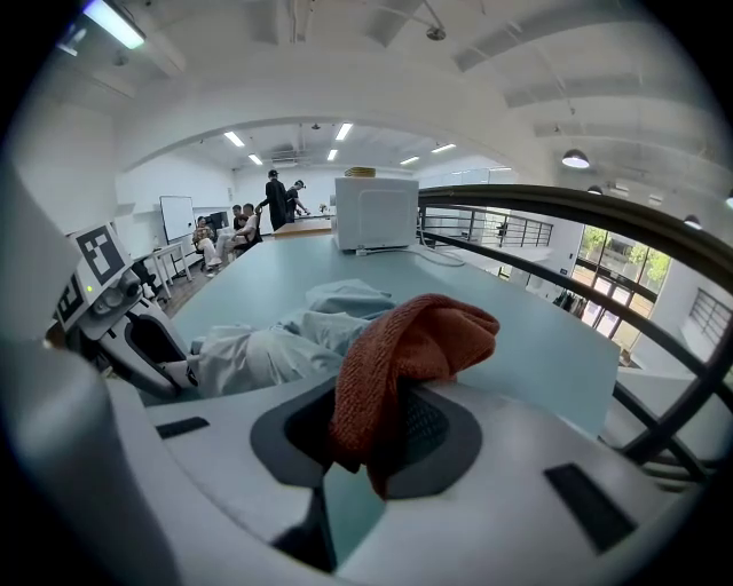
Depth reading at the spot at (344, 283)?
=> About 0.19m.
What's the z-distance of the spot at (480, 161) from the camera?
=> About 4.06m.
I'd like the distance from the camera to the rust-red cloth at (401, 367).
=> About 0.08m.
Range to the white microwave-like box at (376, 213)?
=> About 0.57m.
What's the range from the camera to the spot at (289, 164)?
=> About 4.95m.
